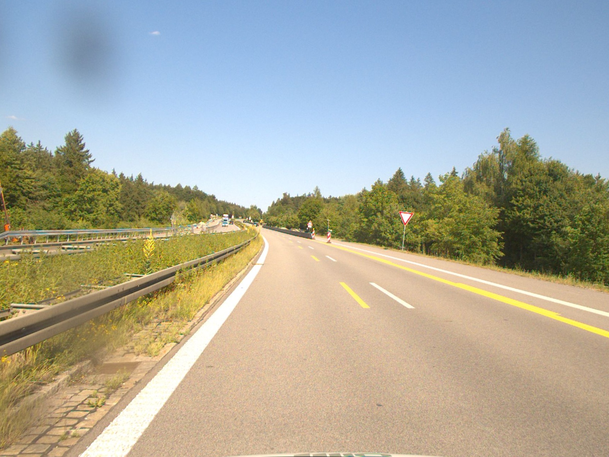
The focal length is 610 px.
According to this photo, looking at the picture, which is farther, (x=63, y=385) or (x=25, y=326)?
(x=63, y=385)

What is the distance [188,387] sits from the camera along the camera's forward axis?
5.83 meters

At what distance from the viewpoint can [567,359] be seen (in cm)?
725

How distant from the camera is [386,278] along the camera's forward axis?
62.8 feet

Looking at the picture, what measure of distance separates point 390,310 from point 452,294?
11.3 feet

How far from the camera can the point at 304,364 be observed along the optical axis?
6.96 m

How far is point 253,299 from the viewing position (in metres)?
13.3

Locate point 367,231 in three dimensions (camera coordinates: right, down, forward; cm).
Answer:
(801, 36, 7867)

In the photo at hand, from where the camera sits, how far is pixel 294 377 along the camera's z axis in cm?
637

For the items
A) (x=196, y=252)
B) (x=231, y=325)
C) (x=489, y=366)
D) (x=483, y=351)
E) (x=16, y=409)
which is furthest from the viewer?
(x=196, y=252)

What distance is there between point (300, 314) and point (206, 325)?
192 cm

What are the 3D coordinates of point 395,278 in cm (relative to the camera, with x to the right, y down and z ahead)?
(283, 147, 1914)

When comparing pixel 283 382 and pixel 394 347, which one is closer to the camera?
pixel 283 382

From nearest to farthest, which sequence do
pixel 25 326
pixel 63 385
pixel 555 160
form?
pixel 25 326, pixel 63 385, pixel 555 160

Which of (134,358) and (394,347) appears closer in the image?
(134,358)

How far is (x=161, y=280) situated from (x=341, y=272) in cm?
1093

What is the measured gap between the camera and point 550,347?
25.9 ft

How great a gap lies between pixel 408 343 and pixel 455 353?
0.84 metres

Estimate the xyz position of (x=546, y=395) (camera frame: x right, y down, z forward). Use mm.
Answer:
(2214, 1457, 5603)

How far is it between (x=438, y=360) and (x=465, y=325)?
297 cm

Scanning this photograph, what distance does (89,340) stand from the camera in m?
6.74

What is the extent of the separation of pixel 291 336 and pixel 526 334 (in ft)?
11.3

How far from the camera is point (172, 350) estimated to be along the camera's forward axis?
765 cm
